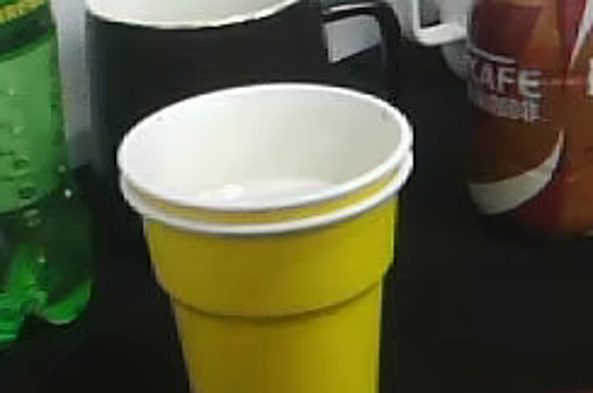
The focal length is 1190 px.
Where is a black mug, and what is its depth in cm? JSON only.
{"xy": [190, 27], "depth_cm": 36.9}
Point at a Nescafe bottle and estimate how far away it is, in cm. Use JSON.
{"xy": [560, 3], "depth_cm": 36.8}
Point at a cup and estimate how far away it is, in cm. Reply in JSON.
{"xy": [273, 289], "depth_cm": 27.4}
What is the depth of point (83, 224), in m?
0.38
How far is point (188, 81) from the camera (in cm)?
37.4
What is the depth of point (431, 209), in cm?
42.2
